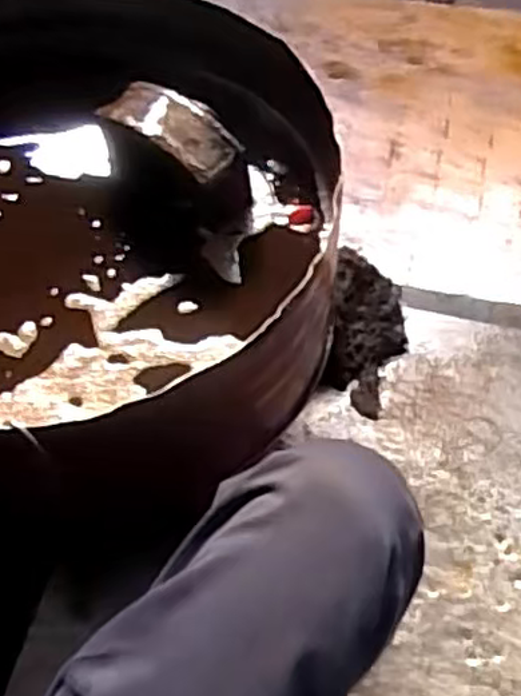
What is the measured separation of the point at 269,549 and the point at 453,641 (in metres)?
0.554

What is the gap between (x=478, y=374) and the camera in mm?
1129

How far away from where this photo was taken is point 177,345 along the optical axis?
83.0cm

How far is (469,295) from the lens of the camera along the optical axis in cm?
123.2

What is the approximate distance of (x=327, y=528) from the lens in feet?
1.601

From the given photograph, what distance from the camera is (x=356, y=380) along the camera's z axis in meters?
1.130

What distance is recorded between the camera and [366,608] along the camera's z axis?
46.9 centimetres

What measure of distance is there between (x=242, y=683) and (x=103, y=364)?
432 mm

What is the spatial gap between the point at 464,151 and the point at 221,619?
1.154 metres

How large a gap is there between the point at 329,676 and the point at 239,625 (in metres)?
0.058

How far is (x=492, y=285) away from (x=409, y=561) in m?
0.816

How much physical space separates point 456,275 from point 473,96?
45.5 cm

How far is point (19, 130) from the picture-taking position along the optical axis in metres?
1.046

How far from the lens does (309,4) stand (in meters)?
1.755

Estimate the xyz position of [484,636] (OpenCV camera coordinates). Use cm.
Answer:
(26.3, 34.0, 95.0)

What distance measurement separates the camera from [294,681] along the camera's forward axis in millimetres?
450

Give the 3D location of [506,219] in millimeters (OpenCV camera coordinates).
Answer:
(384, -193, 1337)

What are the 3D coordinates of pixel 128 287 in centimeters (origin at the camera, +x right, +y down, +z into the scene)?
(-13.4, -5.7, 87.5)
